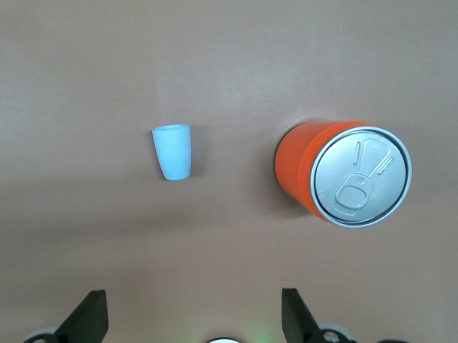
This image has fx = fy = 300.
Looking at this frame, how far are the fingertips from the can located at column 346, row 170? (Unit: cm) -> About 37.8 cm
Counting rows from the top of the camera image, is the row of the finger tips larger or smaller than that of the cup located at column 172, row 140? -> Larger
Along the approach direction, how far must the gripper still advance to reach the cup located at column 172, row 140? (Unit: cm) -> About 43.3 cm
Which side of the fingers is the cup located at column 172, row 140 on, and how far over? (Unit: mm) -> 68 mm to the left
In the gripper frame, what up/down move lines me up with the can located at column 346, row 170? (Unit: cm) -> 4.8 cm up
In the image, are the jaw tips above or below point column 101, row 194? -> Below
